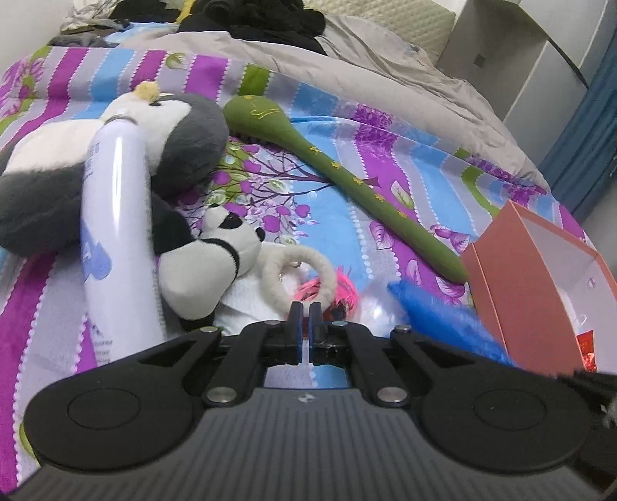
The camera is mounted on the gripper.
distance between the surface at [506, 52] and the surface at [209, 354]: 93.4 inches
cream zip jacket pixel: Cream zip jacket not visible
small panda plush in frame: Yes
